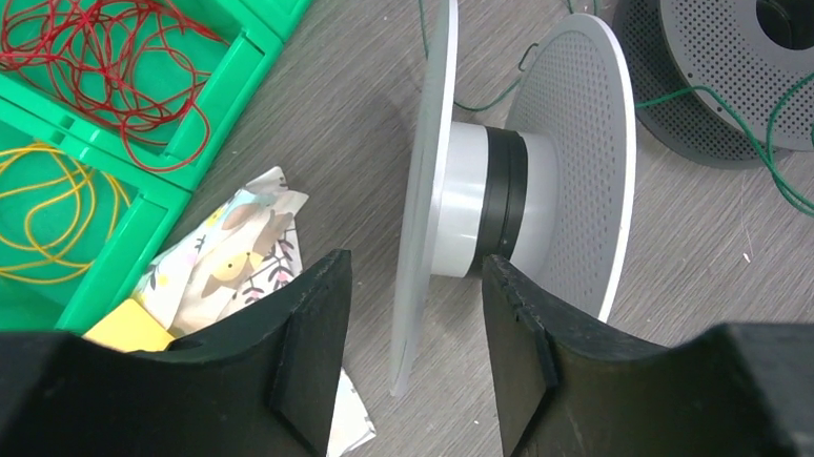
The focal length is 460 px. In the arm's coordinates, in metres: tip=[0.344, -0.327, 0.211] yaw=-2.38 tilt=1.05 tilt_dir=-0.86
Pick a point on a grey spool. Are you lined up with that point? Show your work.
Grey spool: at (743, 53)
Going straight down, the gripper lands at: (413, 263)
Gap right in the image: about 0.232 m
Gap up in the image: about 0.151 m
Image right, in the arm's axes = (cos(yaw), sin(yaw)) = (cos(-2.38), sin(-2.38)) = (-0.724, -0.690)
Image up, in the arm's axes = (-sin(yaw), cos(yaw)) = (0.690, -0.724)
Move = gap right * image right + gap up * image up = 0.232 * (-0.724, -0.690) + 0.151 * (0.690, -0.724) = (-0.064, -0.269) m
New position = tip + move = (0.344, -0.327) + (-0.064, -0.269) = (0.280, -0.596) m
Length of the move = sqrt((-0.064)^2 + (-0.269)^2) = 0.277 m
Lined up (within 0.02 m)? 0.277 >= 0.02, so no
